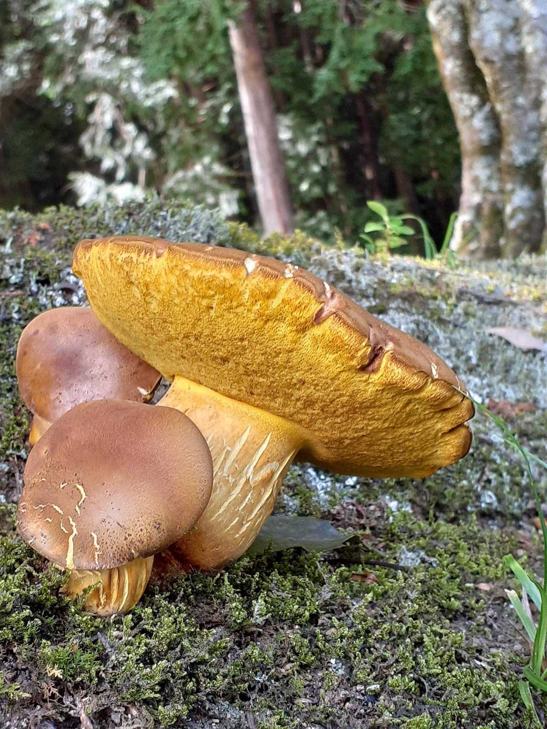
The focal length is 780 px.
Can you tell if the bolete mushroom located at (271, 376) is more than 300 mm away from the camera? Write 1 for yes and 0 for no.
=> 0
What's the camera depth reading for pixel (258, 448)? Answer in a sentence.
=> Relative to the camera, pixel (258, 448) sits at a depth of 232 mm.
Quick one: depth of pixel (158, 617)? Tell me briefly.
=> The depth of pixel (158, 617) is 210 mm.
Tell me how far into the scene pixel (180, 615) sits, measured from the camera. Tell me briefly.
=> Measured from the camera, pixel (180, 615) is 210 mm away.
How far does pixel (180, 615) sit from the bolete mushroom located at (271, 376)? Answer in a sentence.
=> The straight-line distance between the bolete mushroom located at (271, 376) and pixel (180, 615) is 69 mm.
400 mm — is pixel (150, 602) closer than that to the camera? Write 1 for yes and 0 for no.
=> 1
